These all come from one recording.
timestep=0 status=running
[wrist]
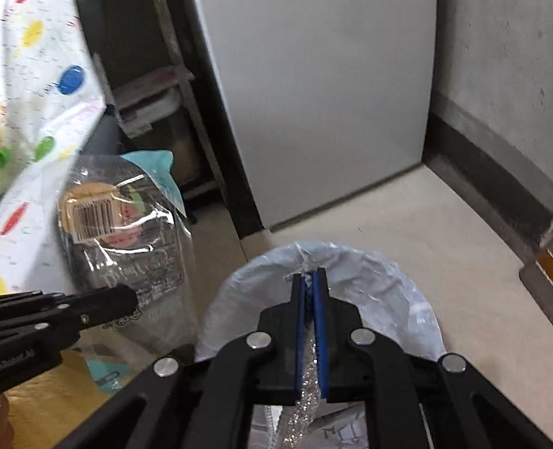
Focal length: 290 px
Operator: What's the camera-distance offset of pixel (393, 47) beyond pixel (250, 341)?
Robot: 41.0 centimetres
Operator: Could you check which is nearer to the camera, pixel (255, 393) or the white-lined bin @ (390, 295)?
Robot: pixel (255, 393)
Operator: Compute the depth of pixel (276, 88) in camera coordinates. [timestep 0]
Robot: 48.5 centimetres
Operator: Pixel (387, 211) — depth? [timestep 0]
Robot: 72.1 centimetres
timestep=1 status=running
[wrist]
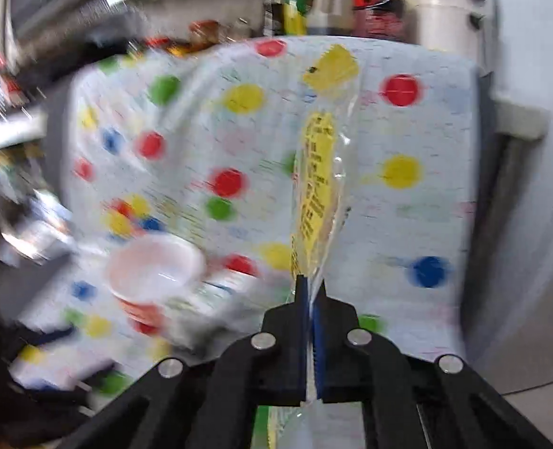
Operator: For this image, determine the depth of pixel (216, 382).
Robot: 6.4 centimetres
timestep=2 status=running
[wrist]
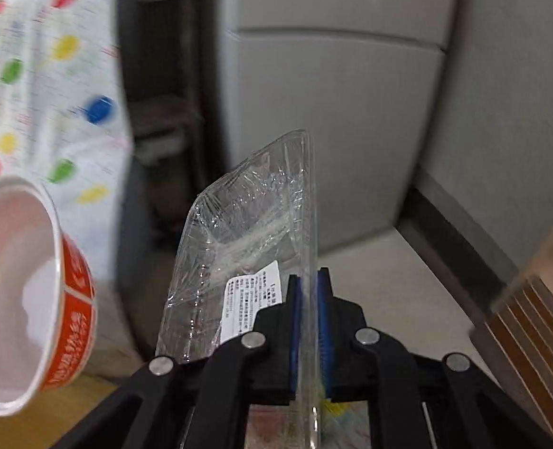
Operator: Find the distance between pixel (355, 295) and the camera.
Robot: 75.9 centimetres
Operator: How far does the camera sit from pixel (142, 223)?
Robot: 29.6 centimetres
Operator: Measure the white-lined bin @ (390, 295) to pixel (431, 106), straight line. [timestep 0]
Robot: 67.8 centimetres
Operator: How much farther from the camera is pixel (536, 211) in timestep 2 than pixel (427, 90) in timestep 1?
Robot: 19.0 centimetres
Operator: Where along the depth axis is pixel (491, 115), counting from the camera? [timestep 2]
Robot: 53.9 centimetres
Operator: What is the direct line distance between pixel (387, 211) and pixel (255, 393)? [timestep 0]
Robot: 72.1 centimetres
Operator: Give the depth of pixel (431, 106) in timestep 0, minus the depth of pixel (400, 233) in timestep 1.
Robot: 39.0 centimetres
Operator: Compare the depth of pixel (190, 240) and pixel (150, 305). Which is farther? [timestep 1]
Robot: pixel (190, 240)
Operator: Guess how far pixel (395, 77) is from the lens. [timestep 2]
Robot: 53.4 centimetres
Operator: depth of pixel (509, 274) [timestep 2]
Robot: 59.3 centimetres
